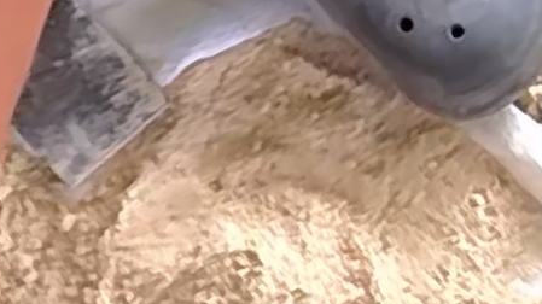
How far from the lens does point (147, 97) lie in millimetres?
515

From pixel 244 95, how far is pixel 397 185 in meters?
0.099

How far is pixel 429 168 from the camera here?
0.492 meters

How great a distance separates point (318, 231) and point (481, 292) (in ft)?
0.285

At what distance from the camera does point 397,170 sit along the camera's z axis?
494 millimetres

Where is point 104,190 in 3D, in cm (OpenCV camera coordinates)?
(-8.8, 2.0, 51.8)

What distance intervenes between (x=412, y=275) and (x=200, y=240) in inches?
4.24

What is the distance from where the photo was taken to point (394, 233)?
1.616ft

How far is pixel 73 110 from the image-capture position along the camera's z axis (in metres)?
0.519

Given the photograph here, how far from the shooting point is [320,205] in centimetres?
49.5

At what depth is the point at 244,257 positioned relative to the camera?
48.3cm

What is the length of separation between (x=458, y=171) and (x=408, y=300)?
0.228 feet

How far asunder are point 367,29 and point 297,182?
9.3cm

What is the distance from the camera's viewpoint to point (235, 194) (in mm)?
507

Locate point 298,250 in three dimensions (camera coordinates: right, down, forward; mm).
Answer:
(14, 49, 487)

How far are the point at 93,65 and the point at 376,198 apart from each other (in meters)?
0.169

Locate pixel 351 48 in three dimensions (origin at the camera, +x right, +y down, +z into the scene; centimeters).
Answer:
(4.3, -5.5, 51.4)

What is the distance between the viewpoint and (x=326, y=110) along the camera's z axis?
50.6 cm
